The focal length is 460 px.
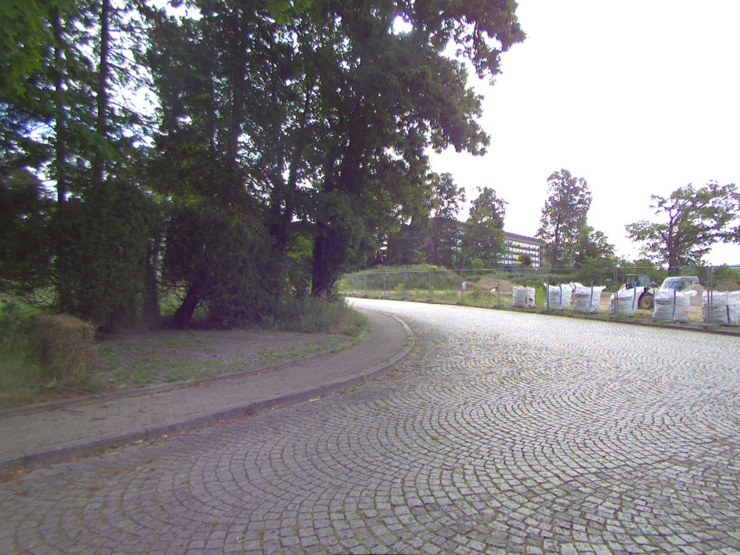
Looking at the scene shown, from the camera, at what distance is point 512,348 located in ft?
32.8

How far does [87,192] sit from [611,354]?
10742mm

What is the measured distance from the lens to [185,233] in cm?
1194

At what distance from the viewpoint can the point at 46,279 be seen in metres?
8.83

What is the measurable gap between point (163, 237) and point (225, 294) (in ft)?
7.24

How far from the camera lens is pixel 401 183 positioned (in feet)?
61.8

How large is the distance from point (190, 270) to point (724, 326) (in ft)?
53.2

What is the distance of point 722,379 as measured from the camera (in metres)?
6.84

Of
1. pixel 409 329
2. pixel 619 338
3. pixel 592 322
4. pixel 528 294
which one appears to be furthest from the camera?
pixel 528 294

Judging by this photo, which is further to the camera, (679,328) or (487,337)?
(679,328)

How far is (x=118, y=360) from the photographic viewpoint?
7.57 meters

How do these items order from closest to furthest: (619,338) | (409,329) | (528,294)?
1. (619,338)
2. (409,329)
3. (528,294)

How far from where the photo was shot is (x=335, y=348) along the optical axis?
9480 mm

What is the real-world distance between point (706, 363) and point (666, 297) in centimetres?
958

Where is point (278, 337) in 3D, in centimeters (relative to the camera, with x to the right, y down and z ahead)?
(-208, 131, 1042)

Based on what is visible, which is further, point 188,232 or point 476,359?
point 188,232

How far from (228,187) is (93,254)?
403 cm

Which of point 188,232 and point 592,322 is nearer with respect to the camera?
point 188,232

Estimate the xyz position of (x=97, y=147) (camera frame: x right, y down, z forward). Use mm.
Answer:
(-4161, -1905, 7094)

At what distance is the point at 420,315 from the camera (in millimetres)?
18580

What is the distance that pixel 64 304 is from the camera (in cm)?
989

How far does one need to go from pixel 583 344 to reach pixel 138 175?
438 inches

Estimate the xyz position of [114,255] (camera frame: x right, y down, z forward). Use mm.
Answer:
(-5887, -490, 10635)
